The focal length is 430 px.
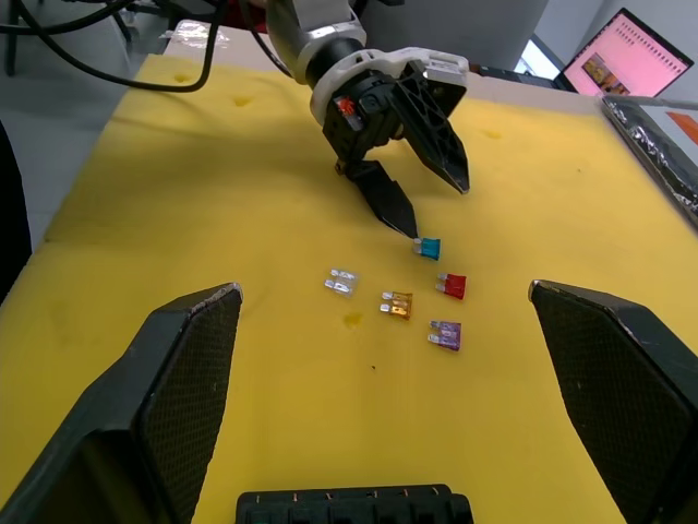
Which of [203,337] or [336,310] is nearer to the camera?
[203,337]

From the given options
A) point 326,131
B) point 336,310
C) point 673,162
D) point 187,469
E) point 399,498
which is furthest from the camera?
point 673,162

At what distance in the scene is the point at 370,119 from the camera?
282 millimetres

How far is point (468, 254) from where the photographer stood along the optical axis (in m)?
0.31

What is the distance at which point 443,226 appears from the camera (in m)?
0.33

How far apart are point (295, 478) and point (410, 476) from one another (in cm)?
5.2

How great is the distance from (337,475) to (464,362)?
9.6 cm

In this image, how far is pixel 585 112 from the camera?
563mm

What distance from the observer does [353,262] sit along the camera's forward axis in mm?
279

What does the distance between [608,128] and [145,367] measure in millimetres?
620

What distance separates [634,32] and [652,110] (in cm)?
51.8

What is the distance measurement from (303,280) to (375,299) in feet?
0.15

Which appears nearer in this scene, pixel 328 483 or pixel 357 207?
pixel 328 483

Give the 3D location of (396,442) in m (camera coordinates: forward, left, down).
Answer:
(0.203, -0.021, 0.085)

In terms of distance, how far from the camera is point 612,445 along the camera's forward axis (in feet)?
0.24

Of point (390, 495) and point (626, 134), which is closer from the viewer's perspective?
point (390, 495)

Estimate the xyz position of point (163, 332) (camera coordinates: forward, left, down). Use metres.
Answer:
(0.071, 0.031, 0.012)

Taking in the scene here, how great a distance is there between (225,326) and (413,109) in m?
0.23

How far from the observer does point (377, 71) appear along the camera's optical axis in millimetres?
296

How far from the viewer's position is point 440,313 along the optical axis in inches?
10.44

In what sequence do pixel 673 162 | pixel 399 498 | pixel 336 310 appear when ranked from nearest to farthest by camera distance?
1. pixel 399 498
2. pixel 336 310
3. pixel 673 162

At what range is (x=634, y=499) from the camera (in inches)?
2.69

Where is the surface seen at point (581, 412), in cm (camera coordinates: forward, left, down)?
(8.3, -4.4, 2.9)
